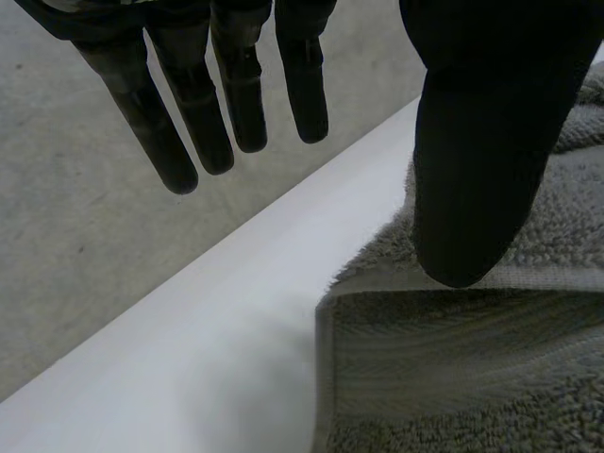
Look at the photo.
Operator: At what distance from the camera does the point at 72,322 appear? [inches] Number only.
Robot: 18.6
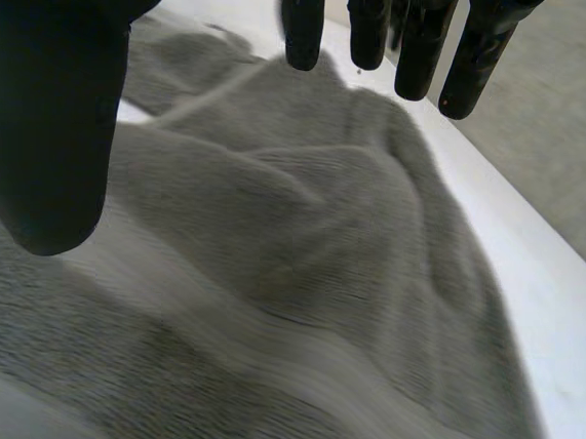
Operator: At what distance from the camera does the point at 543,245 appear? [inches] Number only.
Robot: 21.8
